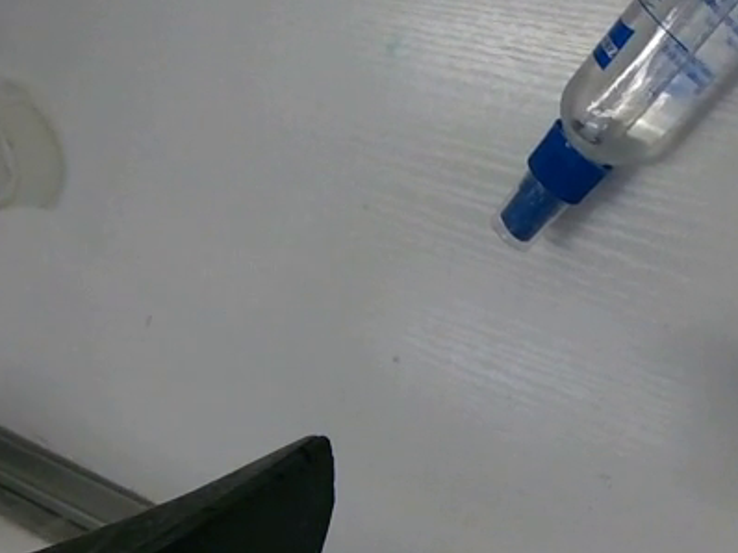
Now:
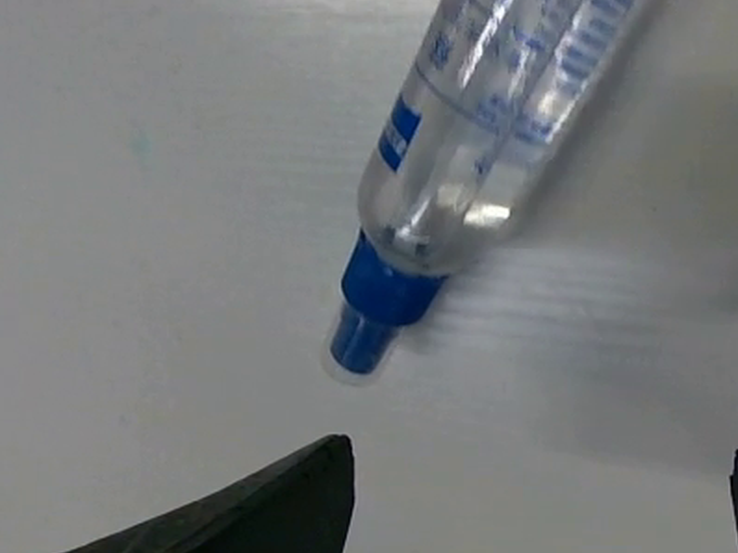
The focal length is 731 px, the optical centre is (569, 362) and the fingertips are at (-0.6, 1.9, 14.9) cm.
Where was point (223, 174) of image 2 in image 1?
[452, 74]
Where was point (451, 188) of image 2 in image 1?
[628, 103]
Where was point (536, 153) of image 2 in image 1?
[698, 92]
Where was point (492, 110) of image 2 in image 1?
[675, 49]
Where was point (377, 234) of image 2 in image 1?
[570, 122]
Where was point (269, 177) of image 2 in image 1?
[487, 82]
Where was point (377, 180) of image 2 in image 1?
[584, 80]
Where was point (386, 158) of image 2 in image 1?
[598, 60]
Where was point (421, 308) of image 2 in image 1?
[583, 192]
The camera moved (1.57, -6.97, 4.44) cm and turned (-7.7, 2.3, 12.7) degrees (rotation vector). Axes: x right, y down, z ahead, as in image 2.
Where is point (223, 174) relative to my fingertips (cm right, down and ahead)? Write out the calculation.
In image 1: (452, 74)
Lens distortion: small
Corrected for the turn = (452, 74) rotated by (7.7, -2.3, -12.7) degrees = (337, -10)
Shift in y = -10 − 174 = -184 px
Pixels from centre = -10 − 362 = -372 px
Depth = (focal length × move down − pixels from centre × move ahead) / shift = (731 × (-6.97) − (-372) × 4.44) / (-184) = (-5095.07 − (-1651.68)) / (-184) = -3443.39 / (-184) = 18.7 cm
Right of the camera = (x − centre x) × depth / focal length = (223 − 569) × 18.7 / 731 = -8.9 cm
Down from the camera = (y − centre y) × depth / focal length = (174 − 362) × 18.7 / 731 = -4.8 cm
Offset = (right, down, depth) − fingertips = (-8.9, -4.8, 18.7) − (-0.6, 1.9, 14.9) = (-8.3, -6.7, 3.8) cm
Between the fingers? no
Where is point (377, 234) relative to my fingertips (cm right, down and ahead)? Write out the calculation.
In image 1: (570, 122)
Lens distortion: small
Corrected for the turn = (570, 122) rotated by (7.7, -2.3, -12.7) degrees = (473, 17)
Shift in y = 17 − 234 = -217 px
Pixels from centre = 17 − 362 = -345 px
Depth = (focal length × move down − pixels from centre × move ahead) / shift = (731 × (-6.97) − (-345) × 4.44) / (-217) = (-5095.07 − (-1531.8)) / (-217) = -3563.27 / (-217) = 16.4 cm
Right of the camera = (x − centre x) × depth / focal length = (377 − 569) × 16.4 / 731 = -4.3 cm
Down from the camera = (y − centre y) × depth / focal length = (234 − 362) × 16.4 / 731 = -2.9 cm
Offset = (right, down, depth) − fingertips = (-4.3, -2.9, 16.4) − (-0.6, 1.9, 14.9) = (-3.7, -4.8, 1.5) cm
Between the fingers? no
